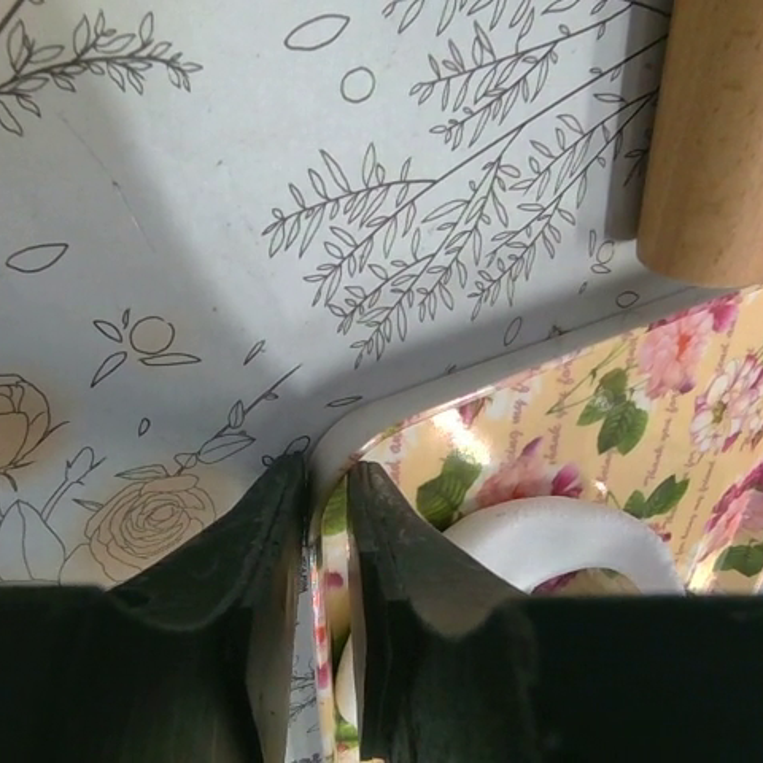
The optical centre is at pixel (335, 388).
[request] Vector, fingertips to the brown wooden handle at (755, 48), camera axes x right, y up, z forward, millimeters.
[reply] (77, 80, -28)
